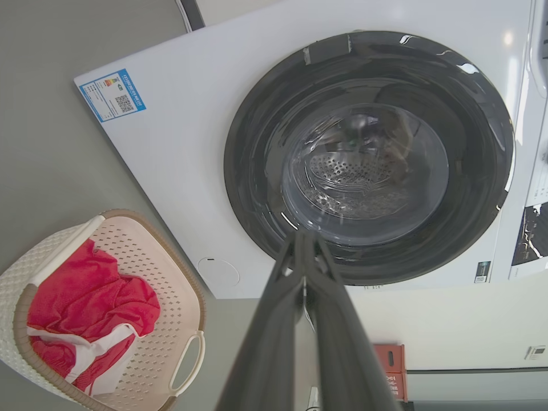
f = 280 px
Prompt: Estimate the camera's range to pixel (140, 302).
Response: 20.1 inches.

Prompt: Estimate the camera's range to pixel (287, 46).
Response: 15.3 inches.

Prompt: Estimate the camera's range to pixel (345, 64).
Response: 14.4 inches.

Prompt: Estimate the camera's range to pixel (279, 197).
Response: 21.6 inches.

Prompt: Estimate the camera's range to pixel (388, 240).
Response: 22.1 inches.

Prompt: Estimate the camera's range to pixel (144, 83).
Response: 18.8 inches.

